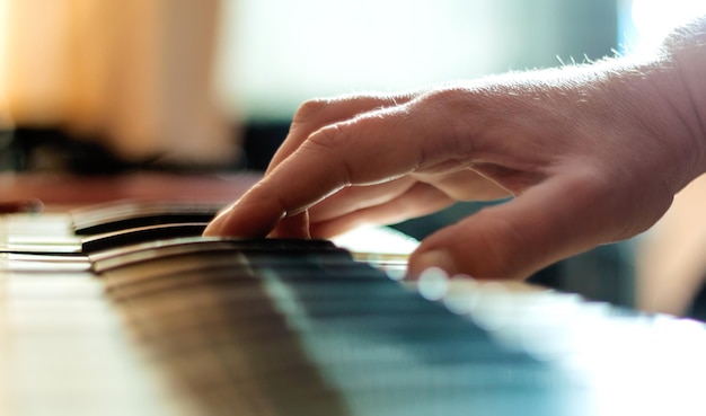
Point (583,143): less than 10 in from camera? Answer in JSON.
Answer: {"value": false}
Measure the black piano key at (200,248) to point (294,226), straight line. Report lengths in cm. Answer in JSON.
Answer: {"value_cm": 10.2}
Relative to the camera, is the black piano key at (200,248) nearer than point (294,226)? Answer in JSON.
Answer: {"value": true}
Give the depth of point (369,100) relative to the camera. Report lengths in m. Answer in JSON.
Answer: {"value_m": 0.614}
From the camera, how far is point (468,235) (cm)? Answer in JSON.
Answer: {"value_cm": 44.7}
